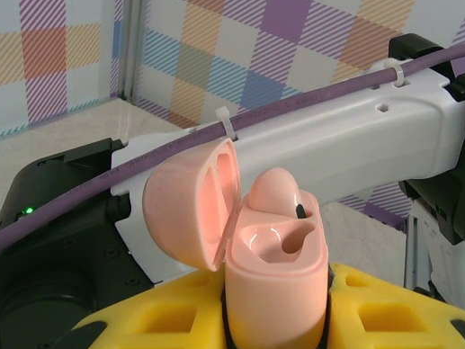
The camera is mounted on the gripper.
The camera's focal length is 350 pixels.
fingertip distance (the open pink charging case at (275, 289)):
3 cm
